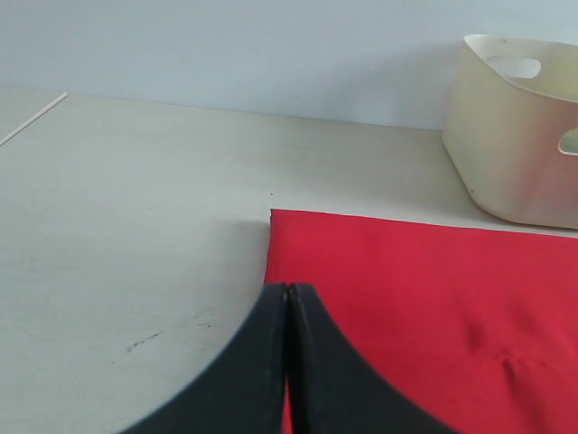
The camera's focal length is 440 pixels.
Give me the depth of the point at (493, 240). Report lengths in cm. 43.2 cm
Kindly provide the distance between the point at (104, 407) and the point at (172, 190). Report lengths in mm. 247 mm
